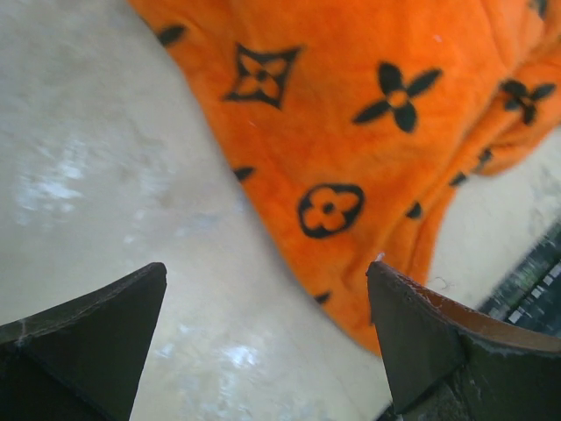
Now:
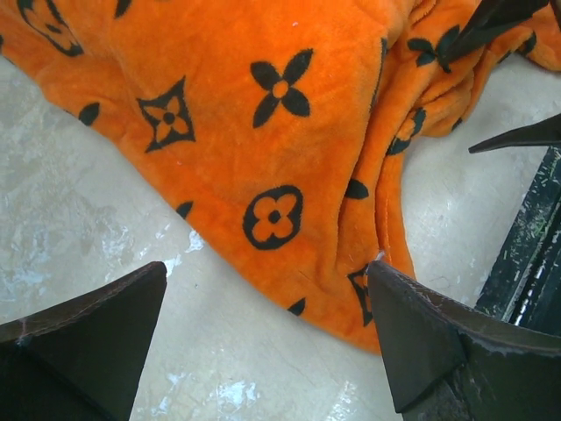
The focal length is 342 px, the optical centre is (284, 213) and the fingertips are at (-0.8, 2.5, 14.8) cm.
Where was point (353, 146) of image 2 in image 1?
[433, 174]
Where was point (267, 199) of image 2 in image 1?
[328, 190]
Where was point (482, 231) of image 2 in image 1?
[483, 270]
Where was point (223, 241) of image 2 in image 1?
[274, 217]
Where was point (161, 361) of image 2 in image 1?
[176, 310]
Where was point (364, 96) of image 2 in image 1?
[461, 131]
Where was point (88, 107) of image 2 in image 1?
[172, 27]
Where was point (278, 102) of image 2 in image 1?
[388, 109]
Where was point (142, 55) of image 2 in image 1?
[267, 3]
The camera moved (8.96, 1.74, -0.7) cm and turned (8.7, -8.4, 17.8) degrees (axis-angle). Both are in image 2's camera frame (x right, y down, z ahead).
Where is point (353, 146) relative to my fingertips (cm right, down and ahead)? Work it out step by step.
Same point in image 1: (433, 174)
Lens distortion: small
With the camera's turn undone = (433, 174) rotated by (-8.7, 8.4, -17.8) degrees = (481, 170)
Parallax in x = 481 - 353 = 128 px
Pixels from centre = 481 - 284 = 197 px
Depth = (focal length * move right - pixels from centre * move ahead) / parallax = (342 * 8.96 - 197 * (-0.7)) / 128 = (3064.32 - (-137.9)) / 128 = 3202.22 / 128 = 25.0 cm
Right of the camera = (x - centre x) * depth / focal length = (353 - 284) * 25.0 / 342 = 5.0 cm
Down from the camera = (y - centre y) * depth / focal length = (146 - 213) * 25.0 / 342 = -4.9 cm
From the fingertips = (right, down, depth) - fingertips = (5.0, -4.9, 25.0) - (-0.8, 2.5, 14.8) = (5.8, -7.4, 10.2) cm
Is that point where the fingertips would close? no
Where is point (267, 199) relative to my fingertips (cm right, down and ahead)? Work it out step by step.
Same point in image 1: (328, 190)
Lens distortion: small
With the camera's turn undone = (328, 190) rotated by (-8.7, 8.4, -17.8) degrees = (378, 221)
Parallax in x = 378 - 267 = 111 px
Pixels from centre = 378 - 284 = 94 px
Depth = (focal length * move right - pixels from centre * move ahead) / parallax = (342 * 8.96 - 94 * (-0.7)) / 111 = (3064.32 - (-65.8)) / 111 = 3130.12 / 111 = 28.2 cm
Right of the camera = (x - centre x) * depth / focal length = (267 - 284) * 28.2 / 342 = -1.4 cm
Down from the camera = (y - centre y) * depth / focal length = (199 - 213) * 28.2 / 342 = -1.2 cm
From the fingertips = (right, down, depth) - fingertips = (-1.4, -1.2, 28.2) - (-0.8, 2.5, 14.8) = (-0.6, -3.7, 13.4) cm
Is that point where the fingertips would close? no
